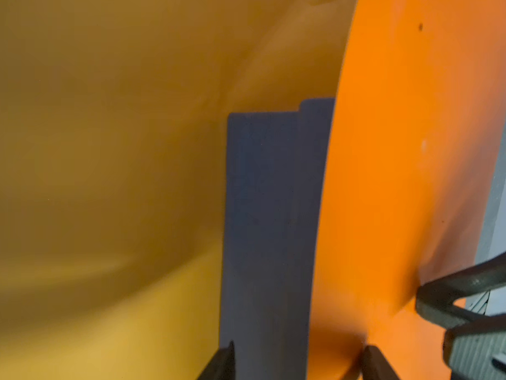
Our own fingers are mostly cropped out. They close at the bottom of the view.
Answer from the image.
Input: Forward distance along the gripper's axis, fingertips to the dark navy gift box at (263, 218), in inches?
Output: 1.3 inches
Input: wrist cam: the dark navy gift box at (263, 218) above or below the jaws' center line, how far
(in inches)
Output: up: 1.4 inches
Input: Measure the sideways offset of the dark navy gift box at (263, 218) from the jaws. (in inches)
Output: left: 0.4 inches
